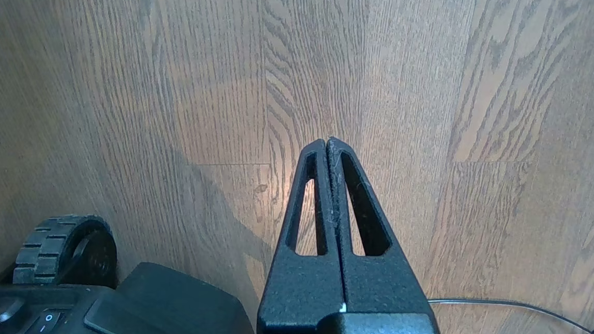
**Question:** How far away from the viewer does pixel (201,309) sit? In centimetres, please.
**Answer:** Roughly 46.6 centimetres

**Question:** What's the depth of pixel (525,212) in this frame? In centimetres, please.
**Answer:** Roughly 49.9 centimetres

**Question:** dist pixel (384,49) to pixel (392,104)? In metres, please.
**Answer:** Roughly 0.070 metres

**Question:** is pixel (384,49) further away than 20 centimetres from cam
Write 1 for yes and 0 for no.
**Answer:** 1

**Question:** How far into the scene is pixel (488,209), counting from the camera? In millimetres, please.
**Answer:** Roughly 494 millimetres

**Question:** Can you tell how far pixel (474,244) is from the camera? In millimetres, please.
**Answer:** Roughly 520 millimetres

